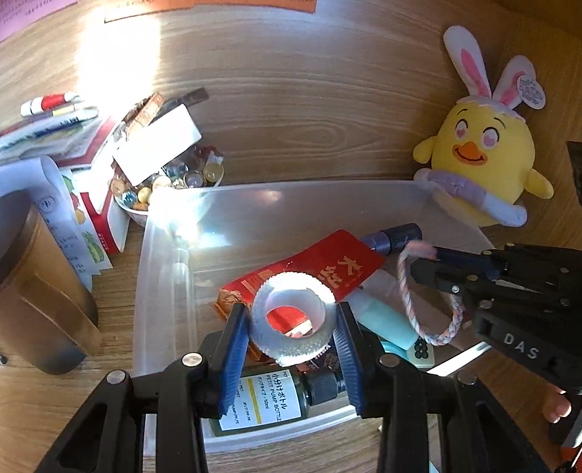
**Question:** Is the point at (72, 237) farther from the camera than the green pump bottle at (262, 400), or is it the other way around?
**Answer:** The point at (72, 237), I'd say.

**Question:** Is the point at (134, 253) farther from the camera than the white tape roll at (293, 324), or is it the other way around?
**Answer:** The point at (134, 253), I'd say.

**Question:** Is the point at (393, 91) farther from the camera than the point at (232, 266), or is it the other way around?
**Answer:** The point at (393, 91), I'd say.

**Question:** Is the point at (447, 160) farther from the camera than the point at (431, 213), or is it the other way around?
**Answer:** The point at (447, 160), I'd say.

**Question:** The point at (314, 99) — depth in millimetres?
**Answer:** Somewhere near 274 mm.

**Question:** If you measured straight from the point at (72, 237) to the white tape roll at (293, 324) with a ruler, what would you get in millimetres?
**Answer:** Roughly 183 mm in a straight line.

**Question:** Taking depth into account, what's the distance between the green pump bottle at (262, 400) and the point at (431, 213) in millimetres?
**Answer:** Roughly 231 mm in a straight line.

